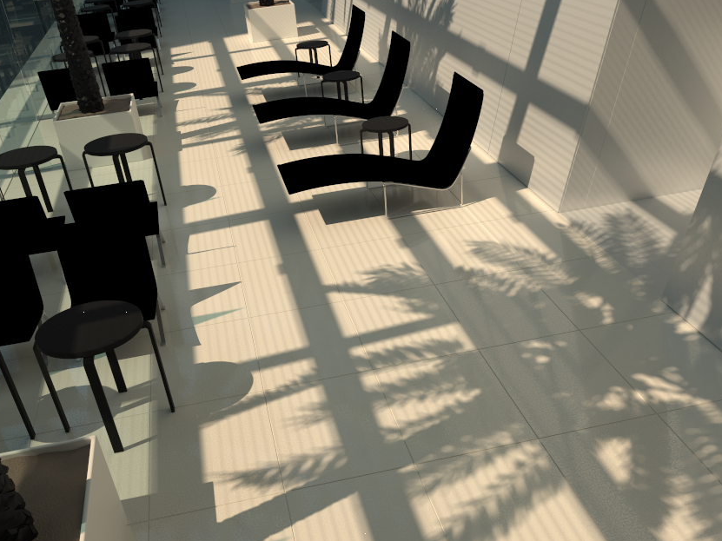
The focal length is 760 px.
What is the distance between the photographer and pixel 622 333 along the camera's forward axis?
576 cm

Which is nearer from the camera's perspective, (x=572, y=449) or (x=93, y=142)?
(x=572, y=449)

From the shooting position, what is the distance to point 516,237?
7.47m

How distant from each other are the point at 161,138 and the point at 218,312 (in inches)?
222

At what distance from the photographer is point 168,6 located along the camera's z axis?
23.5 metres

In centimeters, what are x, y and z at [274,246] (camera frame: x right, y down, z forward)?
(-86, -23, 775)

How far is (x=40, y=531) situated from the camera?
347 centimetres

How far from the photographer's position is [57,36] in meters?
15.3

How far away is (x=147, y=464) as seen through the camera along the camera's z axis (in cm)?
480

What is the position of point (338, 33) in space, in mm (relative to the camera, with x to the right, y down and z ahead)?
(-487, -5063, 17625)

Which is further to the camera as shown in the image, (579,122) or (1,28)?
(1,28)

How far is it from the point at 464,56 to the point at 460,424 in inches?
272

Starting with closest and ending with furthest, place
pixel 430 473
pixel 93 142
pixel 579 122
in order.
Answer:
pixel 430 473 < pixel 579 122 < pixel 93 142

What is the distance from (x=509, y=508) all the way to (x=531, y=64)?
5833mm

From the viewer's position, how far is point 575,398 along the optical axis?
5.07 metres

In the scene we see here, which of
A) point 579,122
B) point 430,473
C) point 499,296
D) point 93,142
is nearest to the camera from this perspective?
point 430,473

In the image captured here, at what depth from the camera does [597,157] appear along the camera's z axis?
25.4 feet

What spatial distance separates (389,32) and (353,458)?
35.6 feet

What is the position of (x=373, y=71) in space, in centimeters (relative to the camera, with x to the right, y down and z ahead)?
(22, -343, 1414)

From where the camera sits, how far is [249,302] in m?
6.71

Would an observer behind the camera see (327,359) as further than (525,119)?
No

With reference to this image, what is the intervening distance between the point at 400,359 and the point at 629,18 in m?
3.89

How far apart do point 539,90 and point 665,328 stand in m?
3.58
